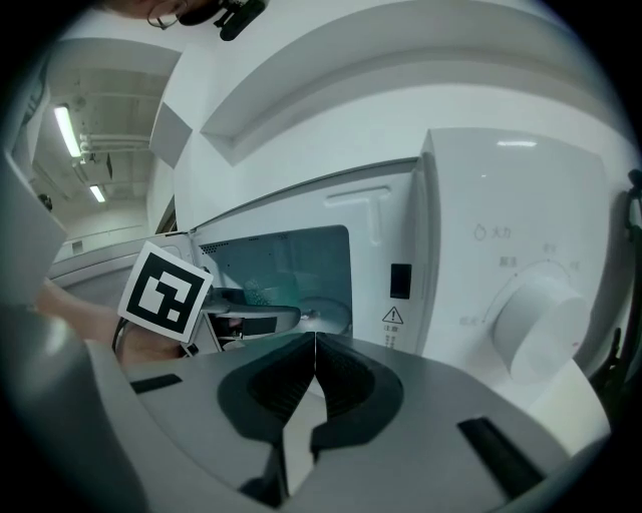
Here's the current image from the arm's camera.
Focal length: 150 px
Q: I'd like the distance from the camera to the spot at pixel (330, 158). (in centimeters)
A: approx. 35.9 centimeters
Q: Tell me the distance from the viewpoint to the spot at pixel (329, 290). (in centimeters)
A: approx. 40.2 centimeters
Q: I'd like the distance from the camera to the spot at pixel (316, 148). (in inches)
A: approx. 14.6 inches
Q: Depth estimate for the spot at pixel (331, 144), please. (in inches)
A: approx. 13.7 inches
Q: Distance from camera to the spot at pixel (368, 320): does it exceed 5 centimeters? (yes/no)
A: yes
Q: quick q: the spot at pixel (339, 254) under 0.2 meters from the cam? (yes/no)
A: no
